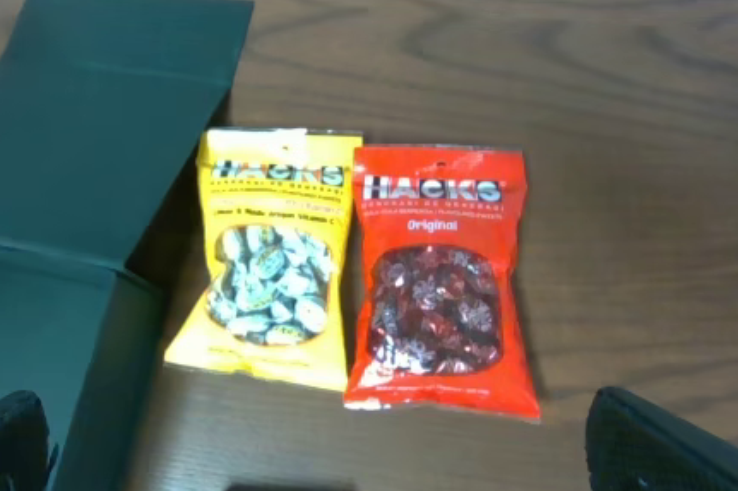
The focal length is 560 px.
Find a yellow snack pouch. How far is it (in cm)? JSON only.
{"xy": [262, 329], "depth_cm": 34.1}
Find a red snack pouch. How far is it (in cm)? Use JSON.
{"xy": [440, 195], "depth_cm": 35.5}
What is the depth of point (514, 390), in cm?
31.3
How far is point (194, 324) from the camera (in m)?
0.343
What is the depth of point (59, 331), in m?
0.381
